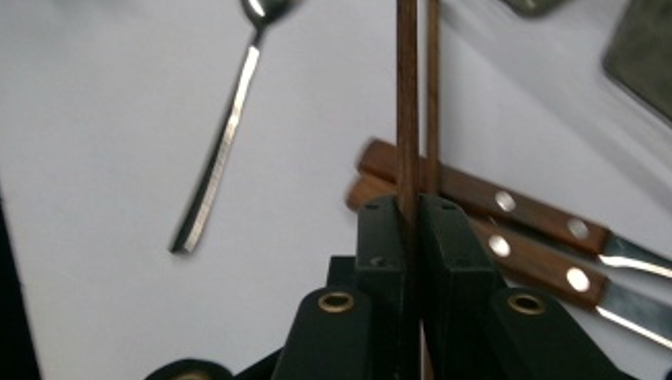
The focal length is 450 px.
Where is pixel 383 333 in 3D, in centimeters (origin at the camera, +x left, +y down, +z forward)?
(-0.8, 2.4, 7.3)

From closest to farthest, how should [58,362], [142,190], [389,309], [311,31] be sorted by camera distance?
[389,309], [58,362], [142,190], [311,31]

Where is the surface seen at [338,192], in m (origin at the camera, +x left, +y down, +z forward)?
(-0.001, 0.001, 0.189)

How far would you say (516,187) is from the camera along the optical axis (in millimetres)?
173

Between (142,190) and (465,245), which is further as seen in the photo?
(142,190)

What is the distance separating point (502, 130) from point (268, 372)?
0.15 metres

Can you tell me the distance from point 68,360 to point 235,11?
0.19 meters

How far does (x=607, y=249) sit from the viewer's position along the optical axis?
152 mm

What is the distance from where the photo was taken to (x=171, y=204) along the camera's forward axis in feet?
0.66

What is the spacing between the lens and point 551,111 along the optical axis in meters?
0.19

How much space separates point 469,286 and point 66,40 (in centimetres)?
29.6

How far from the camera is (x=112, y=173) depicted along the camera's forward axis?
0.22 m

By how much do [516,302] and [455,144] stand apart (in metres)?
0.13

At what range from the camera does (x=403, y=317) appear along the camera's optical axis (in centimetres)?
7.6

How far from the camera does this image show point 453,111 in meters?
0.20

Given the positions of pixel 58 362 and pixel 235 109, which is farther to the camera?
pixel 235 109

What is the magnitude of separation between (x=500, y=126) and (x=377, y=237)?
128 mm

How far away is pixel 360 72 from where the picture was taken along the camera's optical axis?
0.22 metres

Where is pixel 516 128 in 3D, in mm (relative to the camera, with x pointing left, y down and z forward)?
(-77, -26, 187)

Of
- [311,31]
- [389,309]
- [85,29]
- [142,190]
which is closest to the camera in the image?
[389,309]

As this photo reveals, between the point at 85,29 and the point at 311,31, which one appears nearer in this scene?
the point at 311,31

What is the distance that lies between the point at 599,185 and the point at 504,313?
0.425 feet

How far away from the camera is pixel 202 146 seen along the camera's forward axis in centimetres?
21.5
